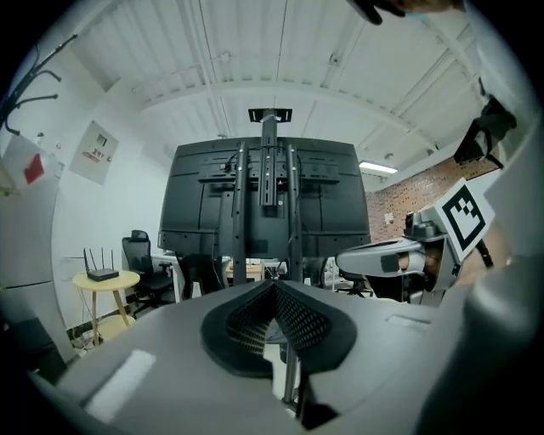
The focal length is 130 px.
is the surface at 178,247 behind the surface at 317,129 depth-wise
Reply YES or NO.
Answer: NO
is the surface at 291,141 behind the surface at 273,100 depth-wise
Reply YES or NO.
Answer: NO
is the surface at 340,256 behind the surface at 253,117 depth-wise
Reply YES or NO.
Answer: NO
